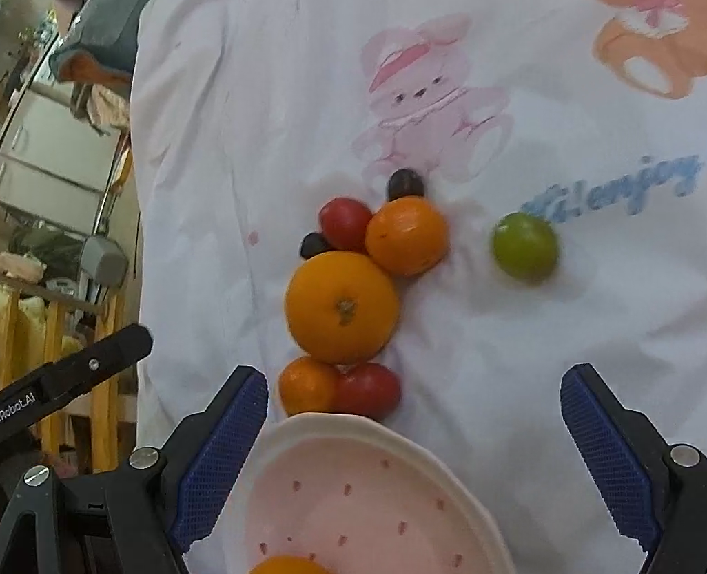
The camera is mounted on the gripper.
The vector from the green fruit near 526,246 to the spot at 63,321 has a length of 68 inches.
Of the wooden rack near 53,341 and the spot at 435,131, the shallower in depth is the spot at 435,131.
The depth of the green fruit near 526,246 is 7 inches.
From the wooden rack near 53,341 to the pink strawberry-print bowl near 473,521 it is 67 inches.
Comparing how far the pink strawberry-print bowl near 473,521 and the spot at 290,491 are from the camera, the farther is the spot at 290,491.
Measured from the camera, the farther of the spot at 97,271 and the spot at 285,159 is the spot at 97,271.
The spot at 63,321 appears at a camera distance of 54 inches.
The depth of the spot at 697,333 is 5 inches.
